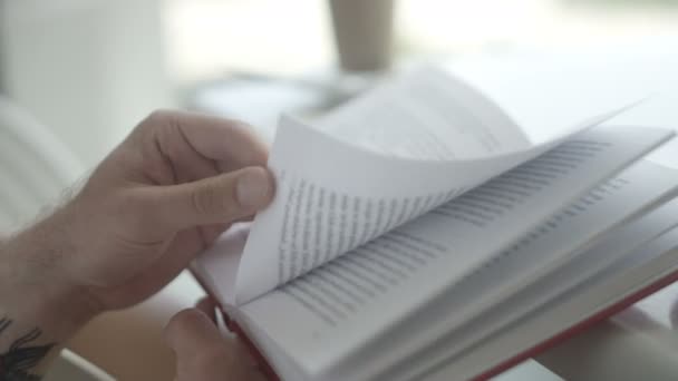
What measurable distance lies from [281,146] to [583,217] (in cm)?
17

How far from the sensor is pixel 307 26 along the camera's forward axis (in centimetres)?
276

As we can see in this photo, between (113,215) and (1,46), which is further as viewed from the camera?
(1,46)

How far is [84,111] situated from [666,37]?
3.81 feet

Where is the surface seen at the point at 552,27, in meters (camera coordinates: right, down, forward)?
(0.71, -0.54, 2.37)

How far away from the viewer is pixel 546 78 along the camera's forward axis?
2.49 ft

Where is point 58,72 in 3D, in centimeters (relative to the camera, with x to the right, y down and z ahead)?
(-58, -24, 146)

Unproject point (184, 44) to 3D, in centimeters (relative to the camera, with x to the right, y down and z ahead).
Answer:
(-57, -54, 263)

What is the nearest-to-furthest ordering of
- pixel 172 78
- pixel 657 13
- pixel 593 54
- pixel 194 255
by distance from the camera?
pixel 194 255, pixel 593 54, pixel 172 78, pixel 657 13

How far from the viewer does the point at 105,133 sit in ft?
5.15

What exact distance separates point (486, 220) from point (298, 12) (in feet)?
8.37

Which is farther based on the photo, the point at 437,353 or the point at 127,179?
the point at 127,179

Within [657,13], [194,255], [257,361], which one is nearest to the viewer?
[257,361]

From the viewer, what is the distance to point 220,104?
90cm

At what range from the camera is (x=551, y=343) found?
0.38m

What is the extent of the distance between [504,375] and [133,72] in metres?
1.32

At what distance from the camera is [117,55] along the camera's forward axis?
1.54 metres

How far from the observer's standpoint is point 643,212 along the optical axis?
38 cm

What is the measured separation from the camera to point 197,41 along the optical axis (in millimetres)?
2646

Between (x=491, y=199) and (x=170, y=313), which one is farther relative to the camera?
(x=170, y=313)

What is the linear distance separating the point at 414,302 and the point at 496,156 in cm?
10

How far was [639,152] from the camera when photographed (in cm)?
38

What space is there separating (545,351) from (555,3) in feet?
7.69
